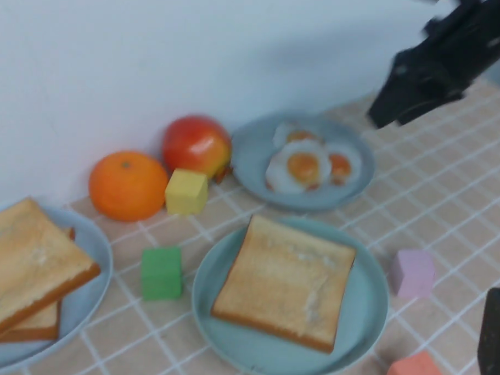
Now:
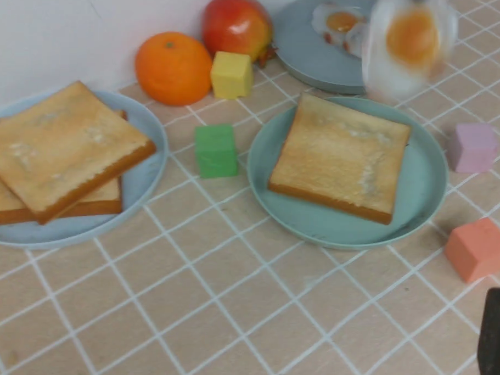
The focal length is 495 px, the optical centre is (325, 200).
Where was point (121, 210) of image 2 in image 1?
[56, 337]
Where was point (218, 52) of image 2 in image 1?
[176, 170]
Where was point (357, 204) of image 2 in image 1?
[299, 333]
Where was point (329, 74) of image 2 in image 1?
[280, 192]
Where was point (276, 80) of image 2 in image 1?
[231, 195]
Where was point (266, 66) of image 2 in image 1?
[222, 182]
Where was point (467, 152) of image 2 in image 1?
[407, 280]
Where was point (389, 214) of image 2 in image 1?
[331, 344]
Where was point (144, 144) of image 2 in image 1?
[88, 267]
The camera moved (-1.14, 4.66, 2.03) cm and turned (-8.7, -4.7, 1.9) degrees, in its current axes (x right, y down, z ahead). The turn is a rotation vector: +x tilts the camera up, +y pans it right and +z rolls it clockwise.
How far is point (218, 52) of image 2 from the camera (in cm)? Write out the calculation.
In image 1: (176, 170)
Lens distortion: small
With the camera's turn undone = (176, 170) rotated by (8.7, 4.7, -1.9) degrees = (215, 99)
Parallax in y = 99 - 52 = 47 px
Pixels from centre = 99 - 200 = -101 px
Depth = (focal length * move down - pixels from centre * move ahead) / parallax = (495 * 4.66 - (-101) * 2.03) / 47 = (2306.7 - (-205.03)) / 47 = 2511.73 / 47 = 53.4 cm
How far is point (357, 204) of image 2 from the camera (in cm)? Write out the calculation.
In image 1: (299, 333)
Lens distortion: small
With the camera's turn undone = (299, 333) rotated by (8.7, 4.7, -1.9) degrees = (343, 255)
Parallax in y = 255 - 204 = 51 px
Pixels from centre = 255 - 200 = 55 px
Depth = (focal length * move down - pixels from centre * move ahead) / parallax = (495 * 4.66 - 55 * 2.03) / 51 = (2306.7 - 111.65) / 51 = 2195.05 / 51 = 43.0 cm
